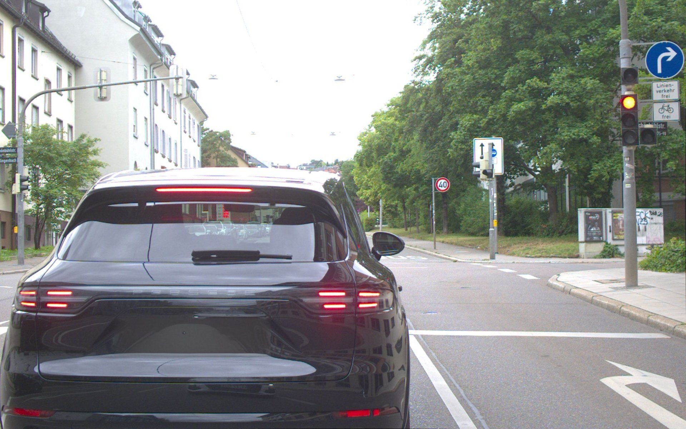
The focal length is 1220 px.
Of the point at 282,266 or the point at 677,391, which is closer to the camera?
the point at 282,266

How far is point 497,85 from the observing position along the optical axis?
44.4 meters

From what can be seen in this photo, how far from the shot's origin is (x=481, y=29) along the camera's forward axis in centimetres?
5057

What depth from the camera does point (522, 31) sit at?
43.2m

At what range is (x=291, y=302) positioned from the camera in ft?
17.5

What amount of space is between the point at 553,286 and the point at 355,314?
1706cm

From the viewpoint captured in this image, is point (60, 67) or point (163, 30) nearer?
point (60, 67)

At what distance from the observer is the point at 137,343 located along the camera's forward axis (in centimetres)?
499

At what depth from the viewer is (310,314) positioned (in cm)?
541

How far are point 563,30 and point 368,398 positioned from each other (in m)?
38.1

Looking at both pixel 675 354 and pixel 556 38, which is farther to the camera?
pixel 556 38

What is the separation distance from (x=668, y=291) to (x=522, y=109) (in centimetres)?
2366

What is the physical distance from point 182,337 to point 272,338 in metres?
0.39

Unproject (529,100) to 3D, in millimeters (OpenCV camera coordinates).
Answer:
(6510, -3738, 42216)

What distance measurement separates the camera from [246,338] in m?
5.35

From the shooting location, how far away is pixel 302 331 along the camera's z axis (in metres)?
5.29

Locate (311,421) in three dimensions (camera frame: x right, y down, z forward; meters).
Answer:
(-0.12, 0.91, 5.28)

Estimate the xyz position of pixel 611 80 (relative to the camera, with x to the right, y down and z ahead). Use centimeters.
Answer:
(979, -464, 4418)

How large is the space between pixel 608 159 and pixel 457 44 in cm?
1028

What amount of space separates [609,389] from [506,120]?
33.0 m

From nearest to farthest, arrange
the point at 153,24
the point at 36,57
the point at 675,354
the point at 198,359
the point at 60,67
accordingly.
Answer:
the point at 198,359, the point at 675,354, the point at 36,57, the point at 60,67, the point at 153,24

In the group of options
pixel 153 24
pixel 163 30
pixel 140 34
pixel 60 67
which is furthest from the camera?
pixel 163 30

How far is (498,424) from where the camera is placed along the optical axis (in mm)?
8369
